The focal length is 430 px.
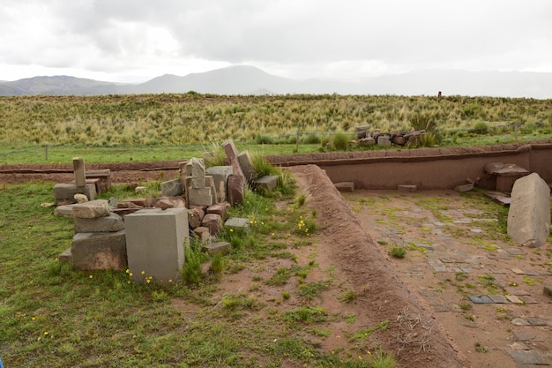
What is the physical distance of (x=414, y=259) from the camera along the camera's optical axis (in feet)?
28.2

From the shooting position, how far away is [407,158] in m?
14.1

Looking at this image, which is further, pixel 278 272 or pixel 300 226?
pixel 300 226

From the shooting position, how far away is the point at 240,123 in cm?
2880

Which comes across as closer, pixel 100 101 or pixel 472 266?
pixel 472 266

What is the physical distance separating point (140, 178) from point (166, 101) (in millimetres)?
31024

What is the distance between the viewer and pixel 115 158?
55.2ft

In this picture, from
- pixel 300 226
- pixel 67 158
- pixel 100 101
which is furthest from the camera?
pixel 100 101

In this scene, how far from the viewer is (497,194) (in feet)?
43.8

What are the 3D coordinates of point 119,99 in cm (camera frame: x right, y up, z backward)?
(-1648, 891, -4519)

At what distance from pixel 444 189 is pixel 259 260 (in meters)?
9.53

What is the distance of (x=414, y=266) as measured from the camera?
8250 millimetres

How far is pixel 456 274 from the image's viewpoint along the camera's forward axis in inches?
309

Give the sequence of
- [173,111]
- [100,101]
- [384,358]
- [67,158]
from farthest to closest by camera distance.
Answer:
1. [100,101]
2. [173,111]
3. [67,158]
4. [384,358]

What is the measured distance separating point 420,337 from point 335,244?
9.52 feet

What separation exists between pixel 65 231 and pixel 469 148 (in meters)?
12.6

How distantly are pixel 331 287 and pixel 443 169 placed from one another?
9804 mm

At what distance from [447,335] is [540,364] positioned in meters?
1.45

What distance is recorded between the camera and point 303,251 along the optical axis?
721 centimetres

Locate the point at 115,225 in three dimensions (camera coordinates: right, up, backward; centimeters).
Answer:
(-245, -63, -657)

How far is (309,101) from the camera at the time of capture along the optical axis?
4019cm

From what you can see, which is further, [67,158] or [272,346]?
[67,158]

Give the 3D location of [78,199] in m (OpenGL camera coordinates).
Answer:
(-4.39, -0.35, -9.55)
